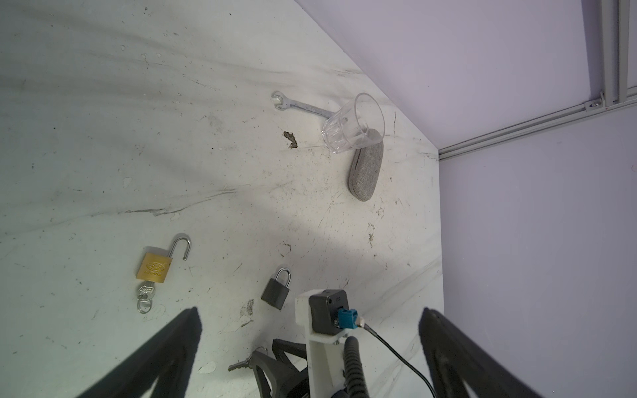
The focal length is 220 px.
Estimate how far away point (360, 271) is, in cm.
43.7
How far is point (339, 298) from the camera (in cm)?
22.2
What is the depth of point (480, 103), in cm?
61.6
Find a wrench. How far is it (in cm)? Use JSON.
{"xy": [286, 102], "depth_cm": 38.0}
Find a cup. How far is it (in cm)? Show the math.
Location: (355, 127)
Edge pixels: (340, 109), (369, 145)
Size in pixels = √((369 - 340)² + (145 - 109)²) = 46 px
Physical size ≈ 7.6 cm
Distance from the camera = focal length × physical size / size in pixels = 220 × 7.6 / 46 = 36.3 cm
